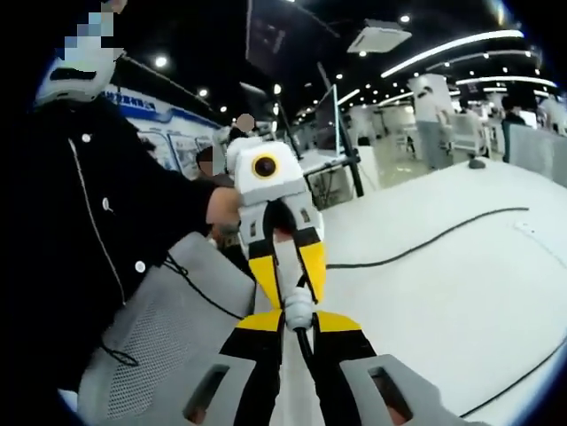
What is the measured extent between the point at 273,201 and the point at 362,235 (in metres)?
0.272

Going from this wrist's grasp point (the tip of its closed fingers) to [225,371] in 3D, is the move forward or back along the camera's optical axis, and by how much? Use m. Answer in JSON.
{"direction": "back", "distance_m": 0.076}

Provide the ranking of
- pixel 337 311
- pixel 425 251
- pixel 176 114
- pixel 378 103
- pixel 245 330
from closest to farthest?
1. pixel 245 330
2. pixel 337 311
3. pixel 425 251
4. pixel 176 114
5. pixel 378 103

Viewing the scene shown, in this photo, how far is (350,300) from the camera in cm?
26.0

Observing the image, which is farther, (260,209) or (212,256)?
(212,256)

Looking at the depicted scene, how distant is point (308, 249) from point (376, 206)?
1.464ft

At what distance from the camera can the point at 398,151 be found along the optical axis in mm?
3898

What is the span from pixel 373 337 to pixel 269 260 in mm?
172

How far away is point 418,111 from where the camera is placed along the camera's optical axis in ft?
7.443

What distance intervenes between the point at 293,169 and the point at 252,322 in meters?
0.156

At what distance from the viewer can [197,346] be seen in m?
0.183

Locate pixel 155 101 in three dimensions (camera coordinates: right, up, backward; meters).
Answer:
(-1.973, 1.739, -1.798)

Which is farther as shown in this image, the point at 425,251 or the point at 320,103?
the point at 320,103

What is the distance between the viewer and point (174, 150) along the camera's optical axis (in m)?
2.244

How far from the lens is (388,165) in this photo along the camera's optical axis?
141.32 inches

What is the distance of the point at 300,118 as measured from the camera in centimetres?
437.9

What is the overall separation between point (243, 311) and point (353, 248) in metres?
0.251

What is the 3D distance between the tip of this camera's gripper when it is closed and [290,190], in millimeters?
129

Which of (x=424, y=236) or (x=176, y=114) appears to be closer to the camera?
(x=424, y=236)

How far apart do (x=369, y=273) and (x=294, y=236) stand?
0.655 ft

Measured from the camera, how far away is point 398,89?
355.2cm

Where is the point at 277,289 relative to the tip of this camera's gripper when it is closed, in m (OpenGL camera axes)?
(-0.013, 0.011, -0.005)

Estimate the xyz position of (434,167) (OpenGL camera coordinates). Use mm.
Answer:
(2645, 974, -2599)

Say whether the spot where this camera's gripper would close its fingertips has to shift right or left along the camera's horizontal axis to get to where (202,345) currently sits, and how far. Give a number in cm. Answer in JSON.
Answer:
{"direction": "left", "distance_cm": 12.1}

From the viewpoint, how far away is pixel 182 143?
243.4cm

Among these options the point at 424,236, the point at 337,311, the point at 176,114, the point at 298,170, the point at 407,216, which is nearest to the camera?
the point at 298,170

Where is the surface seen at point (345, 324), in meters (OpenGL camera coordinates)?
(0.028, -0.054, -0.084)
